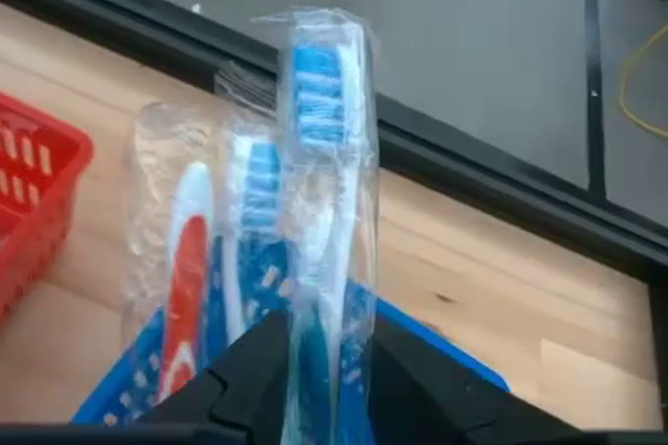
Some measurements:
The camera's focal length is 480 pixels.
- Which one, up or down in the camera frame, makes the tool point straight at the wrapped blue-white toothbrush at pixel (325,154)?
- Camera frame says up.
- What's the z-distance of the wrapped blue-white toothbrush at pixel (325,154) from the camera?
- Close to 11.1 cm.
- The wrapped blue-white toothbrush at pixel (325,154), left or right of the fingertips, and how much?
- Just about 0.2 cm left.
